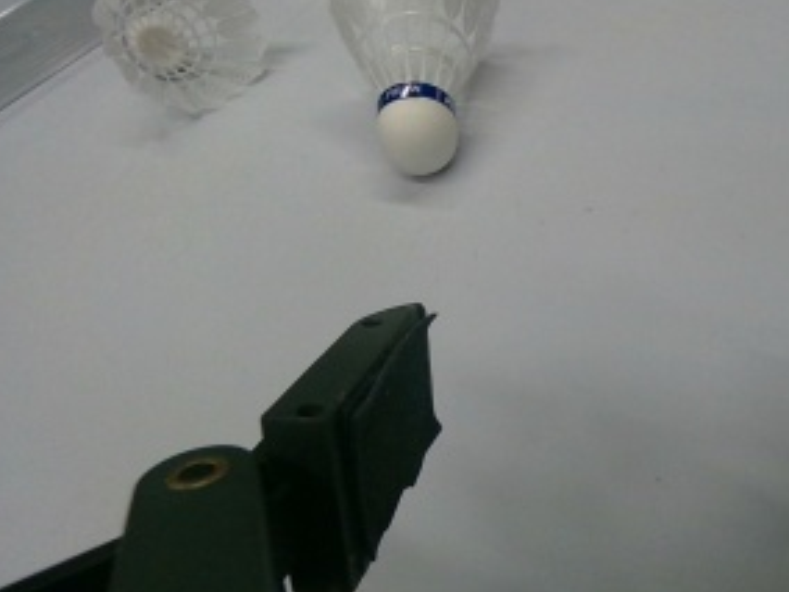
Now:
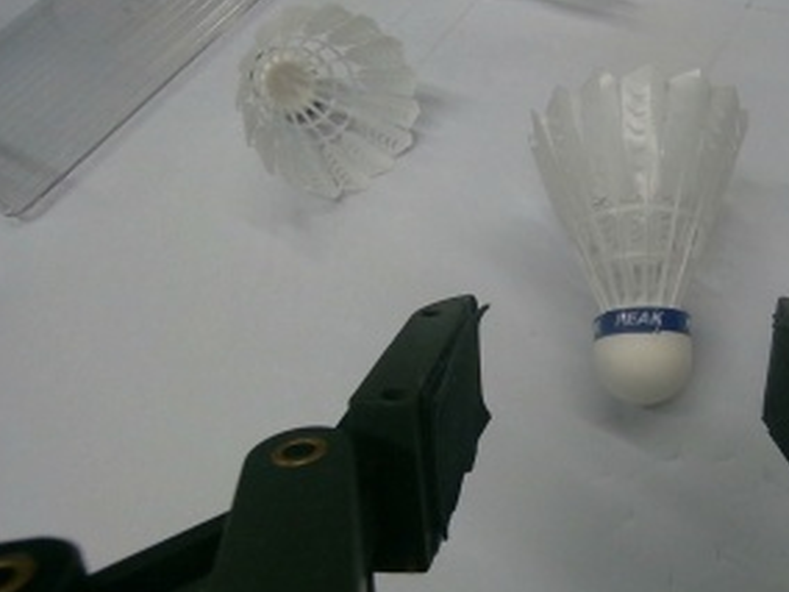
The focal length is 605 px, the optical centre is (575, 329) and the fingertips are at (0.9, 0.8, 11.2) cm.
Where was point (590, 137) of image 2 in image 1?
out of view
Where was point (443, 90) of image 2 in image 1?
[292, 42]
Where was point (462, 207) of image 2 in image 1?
[300, 103]
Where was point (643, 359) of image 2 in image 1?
[412, 120]
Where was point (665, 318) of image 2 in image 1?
[430, 91]
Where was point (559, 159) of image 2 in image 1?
[349, 4]
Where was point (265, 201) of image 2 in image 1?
[133, 129]
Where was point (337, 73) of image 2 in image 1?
[199, 31]
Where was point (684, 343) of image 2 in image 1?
[449, 116]
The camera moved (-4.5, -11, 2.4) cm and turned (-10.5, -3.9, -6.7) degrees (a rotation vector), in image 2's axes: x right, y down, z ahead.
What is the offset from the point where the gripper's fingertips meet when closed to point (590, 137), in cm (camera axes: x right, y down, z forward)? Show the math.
Same point in image 1: out of view, so can't triangulate
Estimated depth ≈ 15.3 cm
Right of the camera = (x − centre x) × depth / focal length = (590 − 575) × 15.3 / 605 = 0.4 cm
Down from the camera = (y − centre y) × depth / focal length = (137 − 329) × 15.3 / 605 = -4.9 cm
From the fingertips = (right, down, depth) − fingertips = (0.4, -4.9, 15.3) − (0.9, 0.8, 11.2) = (-0.5, -5.7, 4.1) cm
Would closing now pinch that exact spot? no
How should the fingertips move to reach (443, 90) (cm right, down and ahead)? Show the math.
Same point in image 1: (292, 42)
Lens distortion: small
With the camera's turn undone = (292, 42) rotated by (10.5, 3.9, 6.7) degrees = (356, -130)
Shift in y = -130 − 90 = -220 px
Pixels from centre = -130 − 329 = -459 px
Depth = (focal length × move down − pixels from centre × move ahead) / shift = (605 × (-11) − (-459) × 2.4) / (-220) = (-6655 − (-1101.6)) / (-220) = -5553.4 / (-220) = 25.2 cm
Right of the camera = (x − centre x) × depth / focal length = (443 − 575) × 25.2 / 605 = -5.5 cm
Down from the camera = (y − centre y) × depth / focal length = (90 − 329) × 25.2 / 605 = -10.0 cm
From the fingertips = (right, down, depth) − fingertips = (-5.5, -10.0, 25.2) − (0.9, 0.8, 11.2) = (-6.4, -10.8, 14.0) cm
Would closing now pinch that exact spot? no
